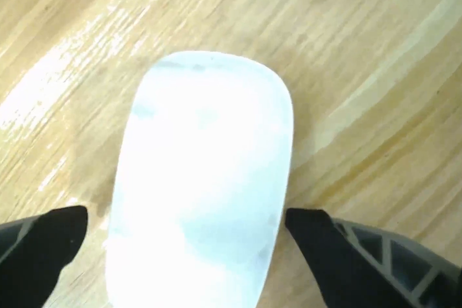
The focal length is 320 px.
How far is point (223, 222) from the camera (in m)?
0.105
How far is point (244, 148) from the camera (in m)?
0.104
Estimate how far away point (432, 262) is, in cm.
6.3
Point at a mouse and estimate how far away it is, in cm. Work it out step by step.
Pixel: (202, 194)
Opposite edges: (114, 180), (283, 208)
Span in pixels = √((283 - 114)² + (208 - 180)²) = 171 px
Physical span ≈ 5.9 cm
Distance from the camera = focal length × physical span / span in pixels = 320 × 5.9 / 171 = 11.0 cm
